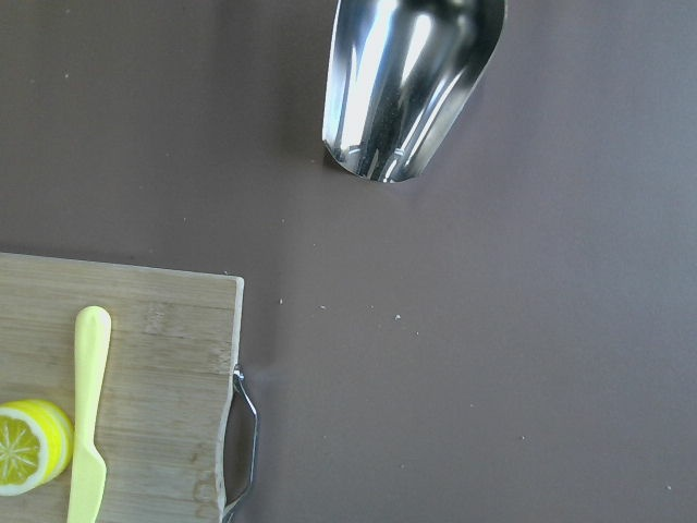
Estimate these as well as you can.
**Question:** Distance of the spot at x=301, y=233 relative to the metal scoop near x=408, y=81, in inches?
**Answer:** Close to 4.7 in.

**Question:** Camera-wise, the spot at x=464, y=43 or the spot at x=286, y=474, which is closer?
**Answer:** The spot at x=464, y=43 is the nearer one.

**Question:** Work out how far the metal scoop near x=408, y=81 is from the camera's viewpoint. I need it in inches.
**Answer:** It's 12.2 in away.

